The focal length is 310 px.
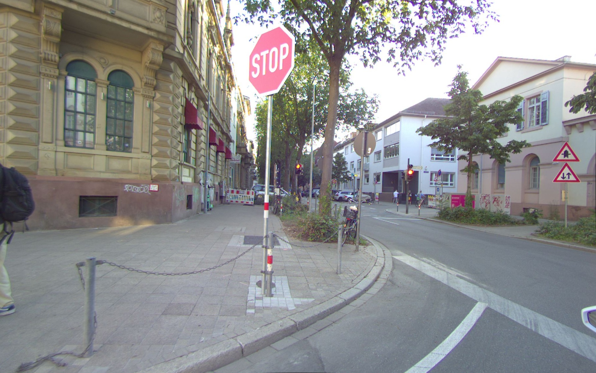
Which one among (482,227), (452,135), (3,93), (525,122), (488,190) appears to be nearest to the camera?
(3,93)

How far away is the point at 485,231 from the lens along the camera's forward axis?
12.7m

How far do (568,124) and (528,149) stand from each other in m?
2.48

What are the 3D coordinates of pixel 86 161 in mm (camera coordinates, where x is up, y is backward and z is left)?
(686, -8144, 5692)

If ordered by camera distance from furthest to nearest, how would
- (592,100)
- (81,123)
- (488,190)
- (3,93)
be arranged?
1. (488,190)
2. (592,100)
3. (81,123)
4. (3,93)

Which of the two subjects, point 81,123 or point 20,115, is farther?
point 81,123

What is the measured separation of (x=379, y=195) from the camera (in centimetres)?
4325

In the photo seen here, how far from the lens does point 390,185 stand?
40.5m

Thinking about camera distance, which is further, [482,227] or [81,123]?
[482,227]

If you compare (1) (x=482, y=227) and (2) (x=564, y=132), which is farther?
(2) (x=564, y=132)

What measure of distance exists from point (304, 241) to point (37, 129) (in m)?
7.03

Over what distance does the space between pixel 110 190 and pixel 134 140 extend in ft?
5.01

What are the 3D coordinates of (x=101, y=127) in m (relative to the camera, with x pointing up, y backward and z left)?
(1.61, -8.35, 5.44)

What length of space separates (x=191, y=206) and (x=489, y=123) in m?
14.2

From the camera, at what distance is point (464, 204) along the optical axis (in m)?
17.0

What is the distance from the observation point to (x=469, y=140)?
15381 mm

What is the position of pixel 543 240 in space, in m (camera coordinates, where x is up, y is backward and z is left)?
(-1.78, -10.97, -8.73)

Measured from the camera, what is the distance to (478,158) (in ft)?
77.5

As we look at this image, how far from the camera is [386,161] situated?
1629 inches

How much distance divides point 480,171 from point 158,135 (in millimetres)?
23316

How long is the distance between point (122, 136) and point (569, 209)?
2214cm

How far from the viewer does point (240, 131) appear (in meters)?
42.6

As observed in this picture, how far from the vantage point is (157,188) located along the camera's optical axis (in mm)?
9291
